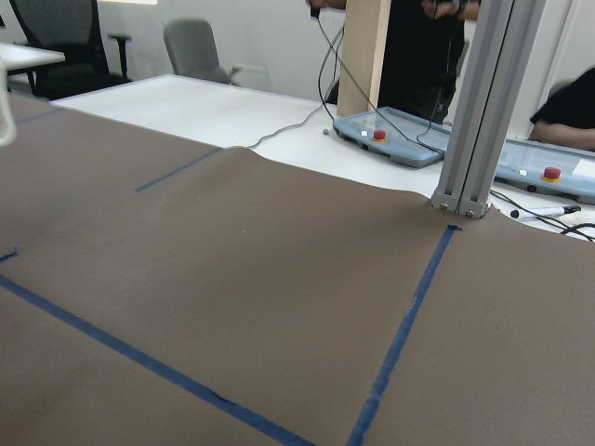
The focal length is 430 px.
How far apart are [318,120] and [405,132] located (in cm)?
26.9

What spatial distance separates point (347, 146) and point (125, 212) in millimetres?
628

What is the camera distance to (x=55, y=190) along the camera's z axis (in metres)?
0.585

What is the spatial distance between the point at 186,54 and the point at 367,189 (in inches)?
66.95

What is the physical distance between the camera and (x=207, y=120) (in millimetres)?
1173

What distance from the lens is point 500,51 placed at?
449 mm

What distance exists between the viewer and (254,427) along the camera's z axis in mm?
300

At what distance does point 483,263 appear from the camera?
0.476 meters

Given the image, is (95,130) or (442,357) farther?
(95,130)

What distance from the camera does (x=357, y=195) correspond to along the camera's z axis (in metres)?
0.604

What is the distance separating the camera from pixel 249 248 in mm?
485

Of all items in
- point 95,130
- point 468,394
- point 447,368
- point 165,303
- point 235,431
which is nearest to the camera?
point 235,431

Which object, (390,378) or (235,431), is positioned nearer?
(235,431)

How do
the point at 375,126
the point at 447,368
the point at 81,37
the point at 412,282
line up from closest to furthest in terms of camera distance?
the point at 447,368 < the point at 412,282 < the point at 375,126 < the point at 81,37

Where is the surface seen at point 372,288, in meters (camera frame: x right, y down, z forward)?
(0.074, 0.068, 0.433)

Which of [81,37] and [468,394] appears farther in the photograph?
[81,37]

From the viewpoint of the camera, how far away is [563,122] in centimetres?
131.0

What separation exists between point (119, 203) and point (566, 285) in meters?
0.534

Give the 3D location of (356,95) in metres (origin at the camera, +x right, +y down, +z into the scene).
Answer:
(0.161, -0.351, 1.194)

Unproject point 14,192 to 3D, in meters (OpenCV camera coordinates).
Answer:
(-0.383, -0.039, 0.578)

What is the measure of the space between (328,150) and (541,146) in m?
0.493

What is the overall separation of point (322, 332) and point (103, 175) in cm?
43.1

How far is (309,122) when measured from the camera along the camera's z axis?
119.8 centimetres
